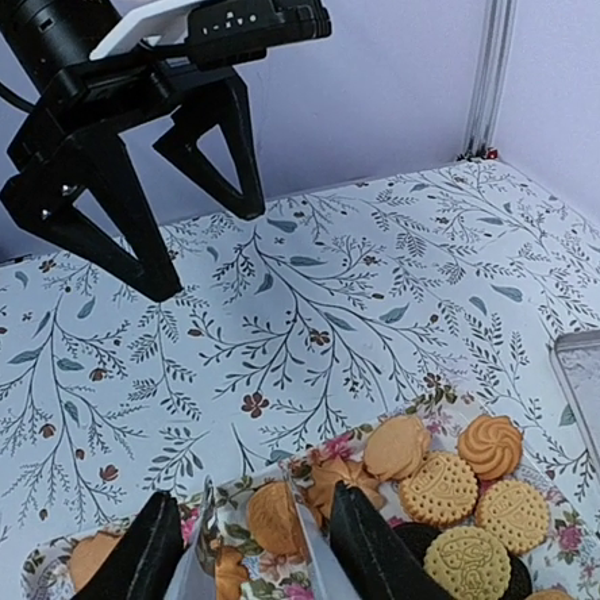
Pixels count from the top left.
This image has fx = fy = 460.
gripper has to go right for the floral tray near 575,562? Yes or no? Yes
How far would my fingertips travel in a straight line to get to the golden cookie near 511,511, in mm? 202
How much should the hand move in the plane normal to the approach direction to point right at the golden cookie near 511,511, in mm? 146 right, then 123 down
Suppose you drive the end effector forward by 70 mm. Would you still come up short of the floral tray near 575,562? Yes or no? No
